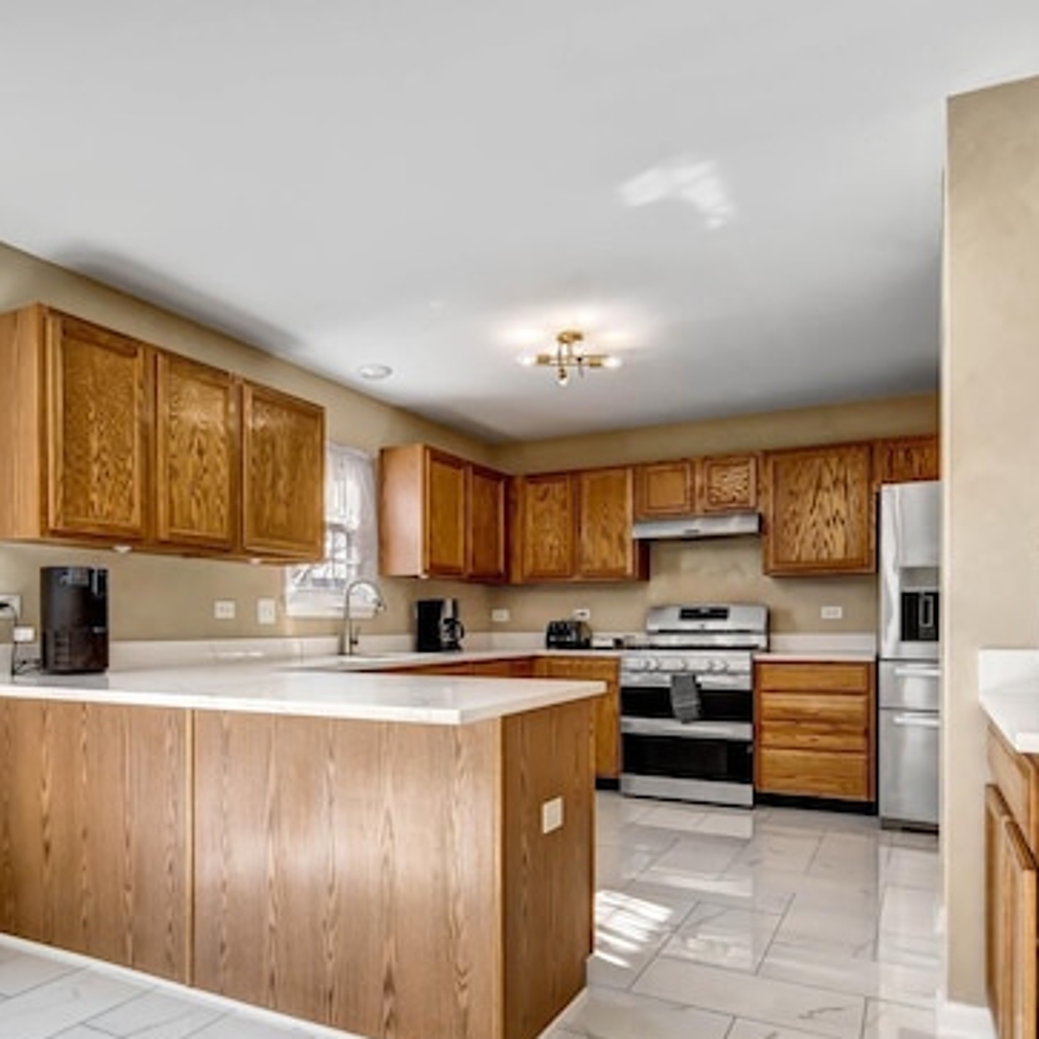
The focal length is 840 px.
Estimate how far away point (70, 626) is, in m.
2.932
